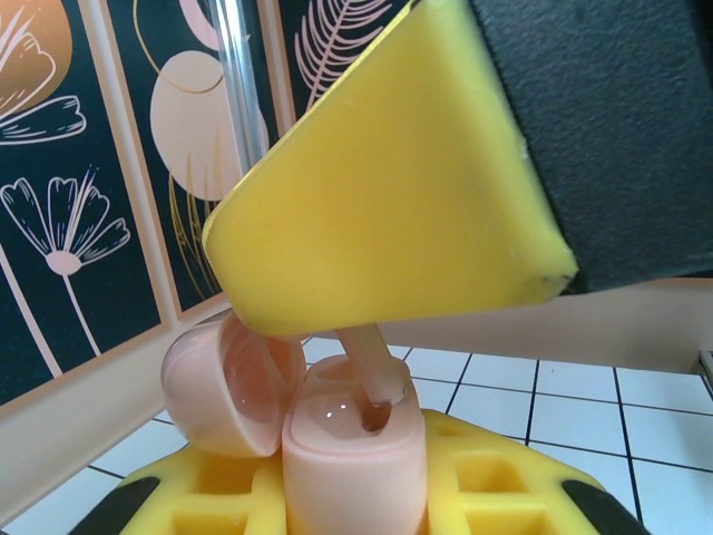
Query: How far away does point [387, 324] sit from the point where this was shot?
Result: Around 33.2 inches
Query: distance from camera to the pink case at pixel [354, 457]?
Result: Around 2.2 inches
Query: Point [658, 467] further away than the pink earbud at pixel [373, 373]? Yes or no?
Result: Yes
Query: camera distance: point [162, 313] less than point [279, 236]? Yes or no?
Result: No
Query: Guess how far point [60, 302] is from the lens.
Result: Around 21.7 inches
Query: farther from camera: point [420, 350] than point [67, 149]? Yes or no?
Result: Yes
